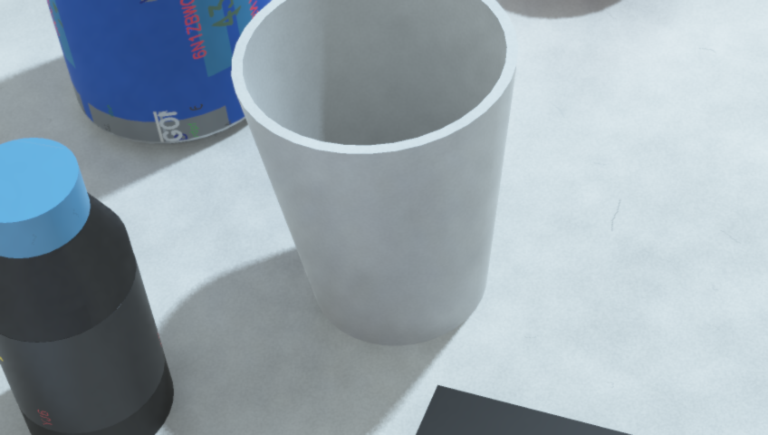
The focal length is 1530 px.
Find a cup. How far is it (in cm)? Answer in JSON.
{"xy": [389, 202], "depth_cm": 39.9}
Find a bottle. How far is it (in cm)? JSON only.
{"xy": [73, 304], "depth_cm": 39.0}
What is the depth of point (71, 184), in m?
0.381
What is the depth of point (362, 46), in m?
0.448
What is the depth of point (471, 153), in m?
0.398
